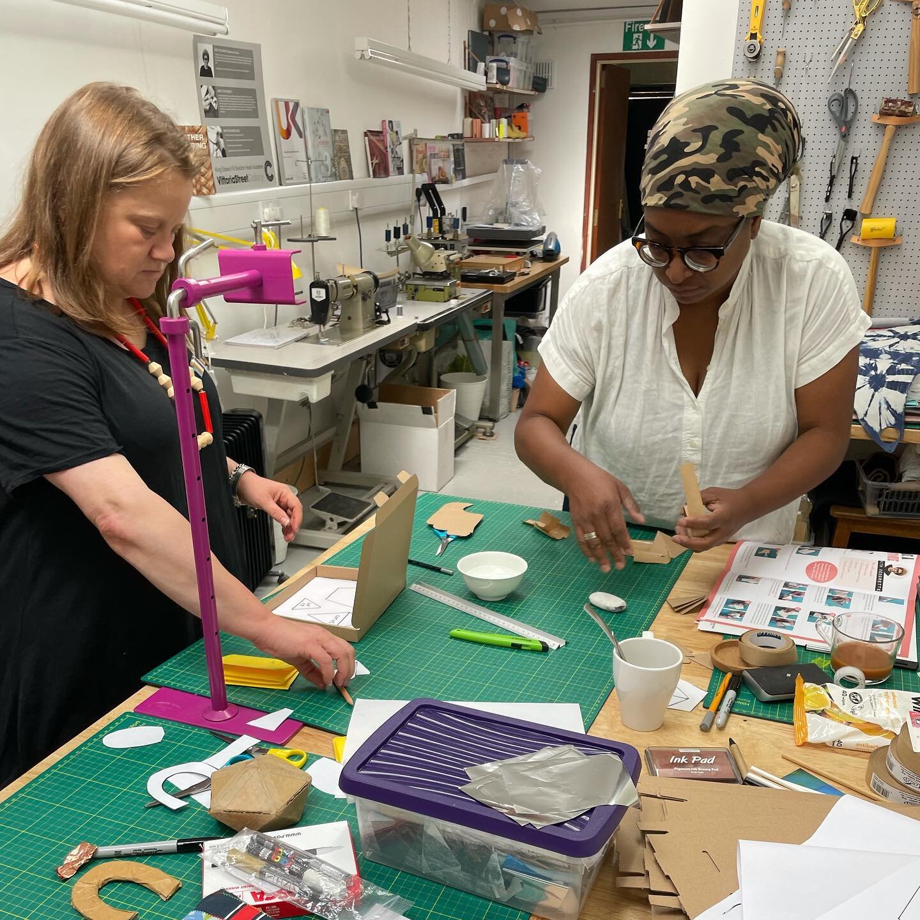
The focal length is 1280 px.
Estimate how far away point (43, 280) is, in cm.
147.5
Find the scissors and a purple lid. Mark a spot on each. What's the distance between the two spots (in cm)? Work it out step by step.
Scissors: pixel (239, 757), depth ≈ 139.3 cm
Purple lid: pixel (460, 743), depth ≈ 129.5 cm
Difference in the image plane ≈ 24.3 cm
Depth difference = 139.3 − 129.5 = 9.8 cm
Distance = √(difference in the image plane² + depth difference²) = √(24.3² + 9.8²) = 26.2 cm
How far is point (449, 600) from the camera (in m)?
1.696
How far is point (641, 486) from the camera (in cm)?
188.1
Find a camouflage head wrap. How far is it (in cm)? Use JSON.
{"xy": [721, 148], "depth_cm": 154.2}
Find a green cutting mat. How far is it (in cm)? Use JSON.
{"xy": [456, 662], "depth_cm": 155.1}
